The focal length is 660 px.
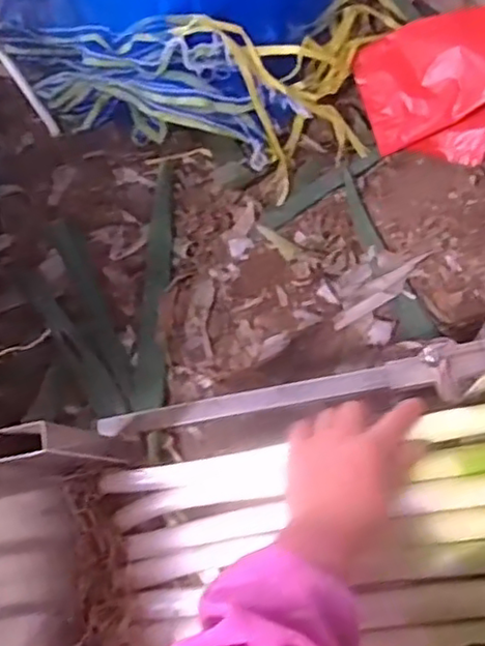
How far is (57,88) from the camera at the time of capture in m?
0.908

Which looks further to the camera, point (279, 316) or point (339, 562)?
point (279, 316)

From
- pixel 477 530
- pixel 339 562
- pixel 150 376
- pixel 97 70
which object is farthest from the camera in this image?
pixel 97 70

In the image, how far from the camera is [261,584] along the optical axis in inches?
15.73

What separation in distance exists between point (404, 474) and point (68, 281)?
1.664ft

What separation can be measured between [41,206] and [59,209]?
2.5cm

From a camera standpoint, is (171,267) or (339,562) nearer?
(339,562)

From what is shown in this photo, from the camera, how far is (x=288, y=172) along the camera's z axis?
2.796 ft

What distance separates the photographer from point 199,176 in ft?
2.896

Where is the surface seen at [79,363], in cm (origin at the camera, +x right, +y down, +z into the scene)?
(-19.2, 5.0, 81.4)

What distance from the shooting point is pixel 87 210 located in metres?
0.885

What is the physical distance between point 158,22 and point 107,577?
2.087ft

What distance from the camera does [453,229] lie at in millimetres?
806

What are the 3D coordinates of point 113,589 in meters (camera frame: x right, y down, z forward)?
(-0.100, 0.213, 0.535)

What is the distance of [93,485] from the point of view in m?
0.571

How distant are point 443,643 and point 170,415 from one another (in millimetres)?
297

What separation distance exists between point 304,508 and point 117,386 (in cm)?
37.7

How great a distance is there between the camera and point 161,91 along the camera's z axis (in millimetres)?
833

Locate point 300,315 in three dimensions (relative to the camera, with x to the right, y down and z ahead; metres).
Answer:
(0.074, -0.008, 0.805)

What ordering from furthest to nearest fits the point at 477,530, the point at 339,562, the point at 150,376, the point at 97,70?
1. the point at 97,70
2. the point at 150,376
3. the point at 477,530
4. the point at 339,562

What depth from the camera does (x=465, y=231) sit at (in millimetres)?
803

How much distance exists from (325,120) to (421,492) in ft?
1.627

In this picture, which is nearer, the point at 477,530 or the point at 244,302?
the point at 477,530
